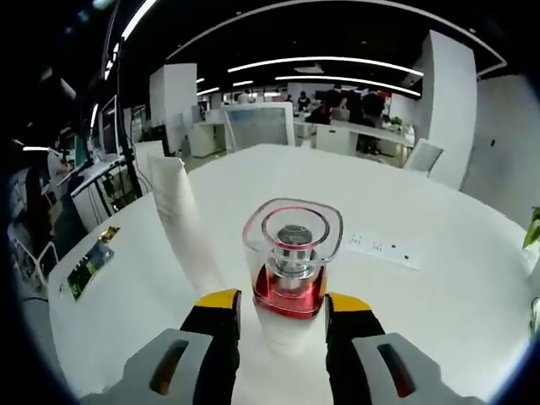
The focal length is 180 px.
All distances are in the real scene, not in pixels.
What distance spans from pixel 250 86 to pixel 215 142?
8.412ft

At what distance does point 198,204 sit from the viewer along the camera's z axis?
0.40m

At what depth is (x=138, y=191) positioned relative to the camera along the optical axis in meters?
0.66

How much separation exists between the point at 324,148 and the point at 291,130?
1192mm

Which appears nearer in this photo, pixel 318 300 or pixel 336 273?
pixel 318 300

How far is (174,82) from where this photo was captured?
2832 mm

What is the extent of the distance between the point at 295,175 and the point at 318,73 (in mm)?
5336

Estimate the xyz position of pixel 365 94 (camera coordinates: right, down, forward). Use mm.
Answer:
(1892, -2636, 3038)

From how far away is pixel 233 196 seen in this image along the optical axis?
0.43 metres

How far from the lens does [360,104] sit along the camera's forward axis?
3063 millimetres

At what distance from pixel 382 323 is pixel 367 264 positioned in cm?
10.3

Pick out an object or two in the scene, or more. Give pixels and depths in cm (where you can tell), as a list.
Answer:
- tall white tube [181,221]: 10.5 cm
- green packet [89,266]
- white table [422,287]: 19.8 cm
- small bottle [291,270]: 7.5 cm

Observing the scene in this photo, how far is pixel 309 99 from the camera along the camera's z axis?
15.054 ft

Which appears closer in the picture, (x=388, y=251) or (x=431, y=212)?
(x=388, y=251)

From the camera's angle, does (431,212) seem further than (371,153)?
No

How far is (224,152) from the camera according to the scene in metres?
3.58

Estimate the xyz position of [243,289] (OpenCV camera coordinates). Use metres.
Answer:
(-0.050, 0.104, 0.219)

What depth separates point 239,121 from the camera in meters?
0.96
